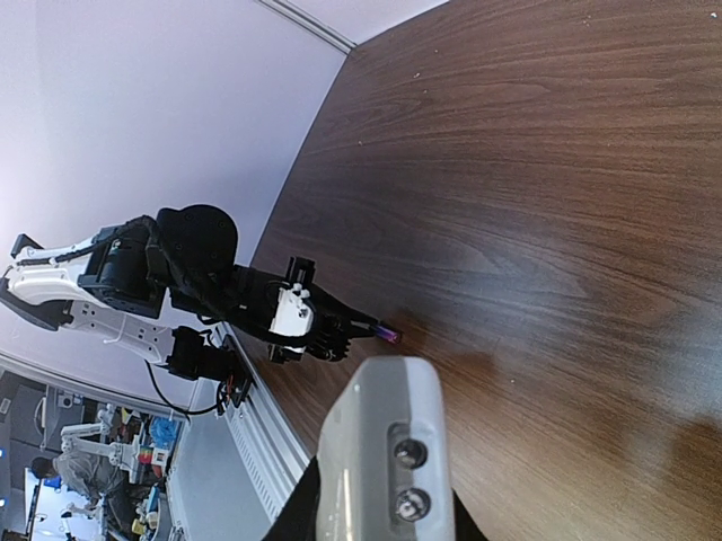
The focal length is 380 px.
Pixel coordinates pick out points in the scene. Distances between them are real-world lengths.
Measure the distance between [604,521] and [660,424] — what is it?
0.225 feet

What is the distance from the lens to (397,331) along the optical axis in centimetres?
37.3

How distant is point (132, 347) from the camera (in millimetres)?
513

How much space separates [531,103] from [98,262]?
43.6 centimetres

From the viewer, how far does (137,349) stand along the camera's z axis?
521mm

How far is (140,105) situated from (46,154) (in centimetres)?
23.4

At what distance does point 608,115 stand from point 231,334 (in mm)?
754

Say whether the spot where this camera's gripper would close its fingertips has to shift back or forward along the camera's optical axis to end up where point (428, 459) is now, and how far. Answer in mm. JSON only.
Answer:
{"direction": "back", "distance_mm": 32}

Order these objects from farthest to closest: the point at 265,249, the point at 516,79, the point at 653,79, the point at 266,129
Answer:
the point at 266,129
the point at 265,249
the point at 516,79
the point at 653,79

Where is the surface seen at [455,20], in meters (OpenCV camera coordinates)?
(0.137, -0.382, 0.496)

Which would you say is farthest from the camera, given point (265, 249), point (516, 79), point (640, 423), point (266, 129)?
point (266, 129)

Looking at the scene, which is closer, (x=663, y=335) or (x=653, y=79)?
(x=663, y=335)

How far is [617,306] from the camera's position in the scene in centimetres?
21.3

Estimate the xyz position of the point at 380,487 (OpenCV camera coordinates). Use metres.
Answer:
(0.002, 0.036, 0.056)

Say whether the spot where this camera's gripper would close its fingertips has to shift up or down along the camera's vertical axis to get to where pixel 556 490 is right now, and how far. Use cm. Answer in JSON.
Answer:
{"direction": "down", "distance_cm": 9.1}

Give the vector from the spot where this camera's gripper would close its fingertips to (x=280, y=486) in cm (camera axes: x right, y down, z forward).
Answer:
(-11.6, 23.4, 34.9)

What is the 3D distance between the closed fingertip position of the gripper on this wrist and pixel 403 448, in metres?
0.04

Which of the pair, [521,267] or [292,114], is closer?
[521,267]

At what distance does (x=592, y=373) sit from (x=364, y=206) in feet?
1.20

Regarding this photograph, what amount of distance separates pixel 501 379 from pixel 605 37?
0.33 metres

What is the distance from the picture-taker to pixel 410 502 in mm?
55

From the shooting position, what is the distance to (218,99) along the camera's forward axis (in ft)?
2.47

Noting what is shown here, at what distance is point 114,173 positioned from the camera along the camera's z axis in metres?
0.67

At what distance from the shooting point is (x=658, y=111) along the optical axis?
0.22 m

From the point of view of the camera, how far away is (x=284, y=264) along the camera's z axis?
2.151 ft

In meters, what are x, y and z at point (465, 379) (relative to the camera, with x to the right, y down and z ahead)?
(0.080, 0.089, 0.293)
